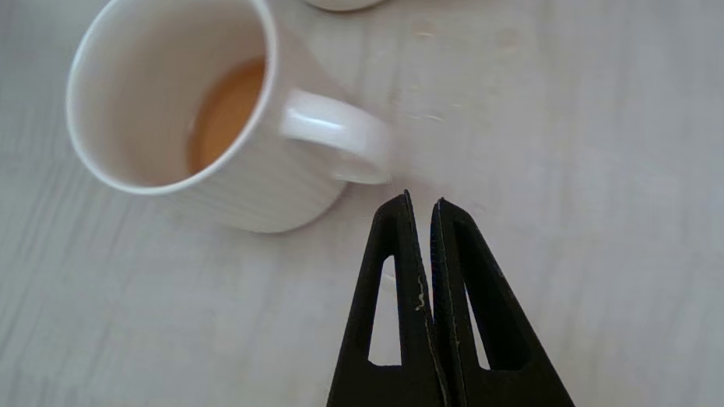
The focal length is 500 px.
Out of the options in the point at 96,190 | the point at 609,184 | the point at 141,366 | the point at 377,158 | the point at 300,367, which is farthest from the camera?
the point at 96,190

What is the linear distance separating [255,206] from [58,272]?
178mm

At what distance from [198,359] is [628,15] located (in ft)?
0.920

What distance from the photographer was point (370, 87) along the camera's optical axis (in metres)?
0.275

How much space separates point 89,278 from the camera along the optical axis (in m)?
0.306

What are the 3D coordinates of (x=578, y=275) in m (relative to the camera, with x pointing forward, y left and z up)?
(0.216, -0.097, -0.032)

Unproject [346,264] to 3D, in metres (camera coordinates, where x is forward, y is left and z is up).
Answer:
(0.254, 0.008, -0.032)

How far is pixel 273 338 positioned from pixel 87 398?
0.123 meters

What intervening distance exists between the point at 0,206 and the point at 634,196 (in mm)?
386

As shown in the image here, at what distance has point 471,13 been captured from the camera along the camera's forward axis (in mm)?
266

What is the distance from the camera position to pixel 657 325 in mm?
200

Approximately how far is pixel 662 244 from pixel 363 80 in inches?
6.67

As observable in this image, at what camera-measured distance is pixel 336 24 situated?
0.291 meters

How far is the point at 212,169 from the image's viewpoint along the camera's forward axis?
0.588ft

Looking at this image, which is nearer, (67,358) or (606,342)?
(606,342)

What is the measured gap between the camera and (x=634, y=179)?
8.57 inches

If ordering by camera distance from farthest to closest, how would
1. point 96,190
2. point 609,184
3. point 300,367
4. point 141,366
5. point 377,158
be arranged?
1. point 96,190
2. point 141,366
3. point 300,367
4. point 609,184
5. point 377,158

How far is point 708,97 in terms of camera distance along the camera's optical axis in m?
0.216

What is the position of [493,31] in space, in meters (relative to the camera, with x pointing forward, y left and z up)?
(0.259, -0.068, 0.088)

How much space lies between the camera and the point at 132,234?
0.996ft

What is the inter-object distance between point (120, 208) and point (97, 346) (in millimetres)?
82

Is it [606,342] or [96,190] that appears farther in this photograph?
[96,190]
